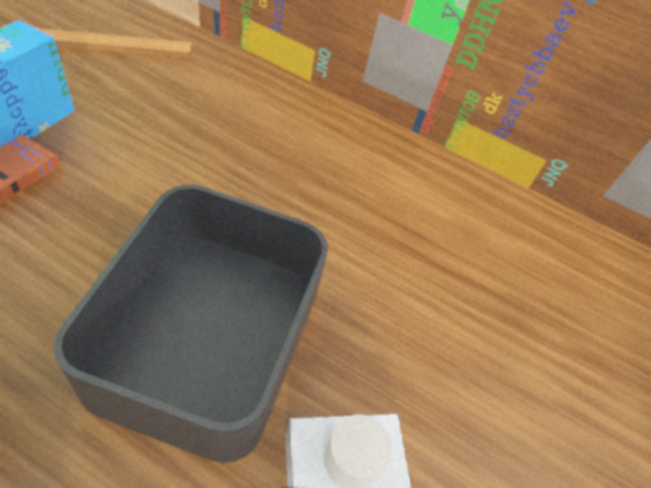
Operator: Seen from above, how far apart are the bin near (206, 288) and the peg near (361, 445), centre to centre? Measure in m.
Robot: about 0.095 metres
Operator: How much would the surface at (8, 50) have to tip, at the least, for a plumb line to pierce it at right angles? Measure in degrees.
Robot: about 1 deg
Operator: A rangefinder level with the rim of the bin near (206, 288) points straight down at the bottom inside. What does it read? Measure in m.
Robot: about 0.041 metres
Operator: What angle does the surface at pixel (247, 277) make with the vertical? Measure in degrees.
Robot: about 90 deg
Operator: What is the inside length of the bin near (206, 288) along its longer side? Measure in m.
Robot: about 0.108 metres
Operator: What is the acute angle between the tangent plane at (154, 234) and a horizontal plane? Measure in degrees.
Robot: about 90 deg
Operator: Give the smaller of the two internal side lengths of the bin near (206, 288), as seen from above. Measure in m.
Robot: about 0.085 metres
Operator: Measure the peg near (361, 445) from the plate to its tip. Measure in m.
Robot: about 0.019 metres
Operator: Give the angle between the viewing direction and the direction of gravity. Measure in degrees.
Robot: about 39 deg
